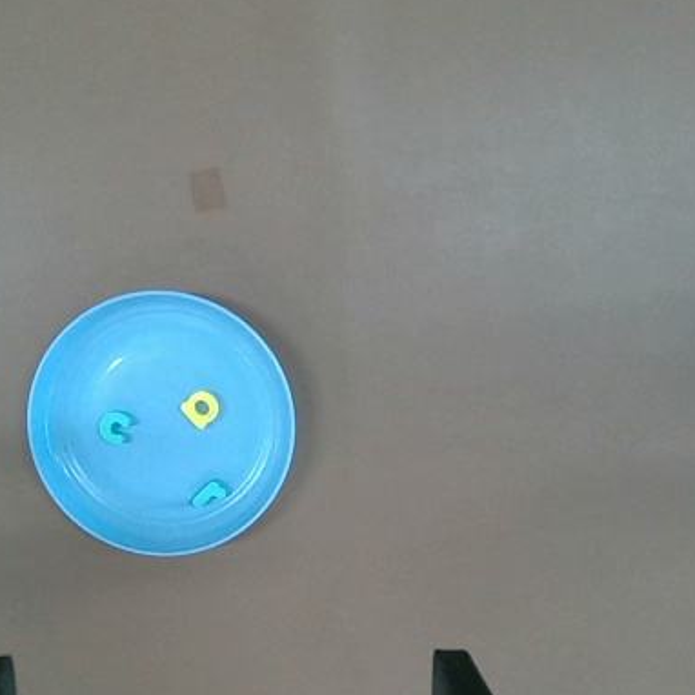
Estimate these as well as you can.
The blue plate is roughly 7.7 in across.
